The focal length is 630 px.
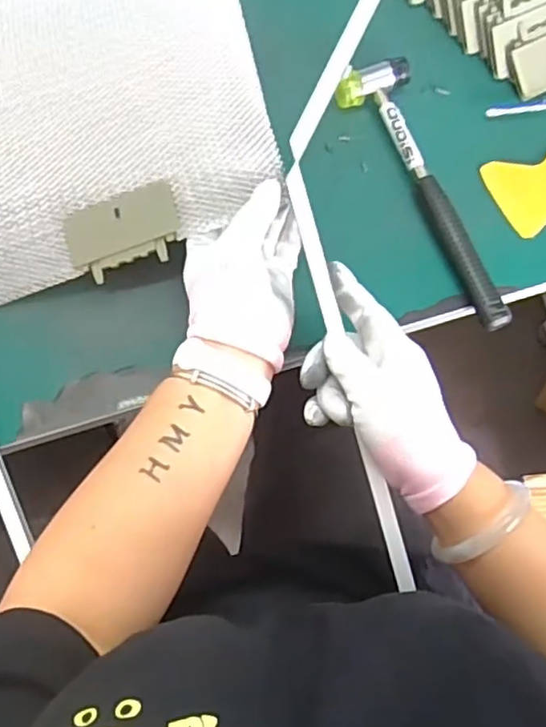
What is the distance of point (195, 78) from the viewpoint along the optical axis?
19.72 inches

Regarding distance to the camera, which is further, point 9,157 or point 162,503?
point 9,157

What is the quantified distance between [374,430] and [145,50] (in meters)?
0.35

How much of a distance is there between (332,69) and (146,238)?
0.18 meters

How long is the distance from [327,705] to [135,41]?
0.50 metres

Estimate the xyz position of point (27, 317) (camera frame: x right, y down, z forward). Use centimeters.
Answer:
(-19.0, -3.5, 49.2)

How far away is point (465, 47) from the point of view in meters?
0.58

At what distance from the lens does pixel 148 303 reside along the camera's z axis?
1.570 feet

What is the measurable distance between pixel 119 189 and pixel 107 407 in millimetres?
164

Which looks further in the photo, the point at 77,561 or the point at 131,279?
the point at 131,279

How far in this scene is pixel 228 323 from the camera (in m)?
0.43

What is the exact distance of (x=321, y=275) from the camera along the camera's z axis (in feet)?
1.49

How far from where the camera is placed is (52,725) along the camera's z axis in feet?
0.80

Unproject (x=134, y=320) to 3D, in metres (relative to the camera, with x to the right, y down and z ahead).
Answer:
(-0.105, -0.031, 0.481)

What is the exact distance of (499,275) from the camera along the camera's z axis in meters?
0.65

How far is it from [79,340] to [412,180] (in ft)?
0.96

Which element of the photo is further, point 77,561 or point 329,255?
point 329,255

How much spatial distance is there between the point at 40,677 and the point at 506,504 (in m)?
0.30

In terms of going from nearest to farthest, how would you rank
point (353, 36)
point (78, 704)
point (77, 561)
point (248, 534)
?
1. point (78, 704)
2. point (77, 561)
3. point (353, 36)
4. point (248, 534)

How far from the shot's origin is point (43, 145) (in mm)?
509

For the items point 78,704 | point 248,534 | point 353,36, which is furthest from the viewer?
point 248,534

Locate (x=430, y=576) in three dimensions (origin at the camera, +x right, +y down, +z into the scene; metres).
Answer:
(0.134, 0.181, 0.524)

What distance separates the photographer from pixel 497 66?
0.57 meters
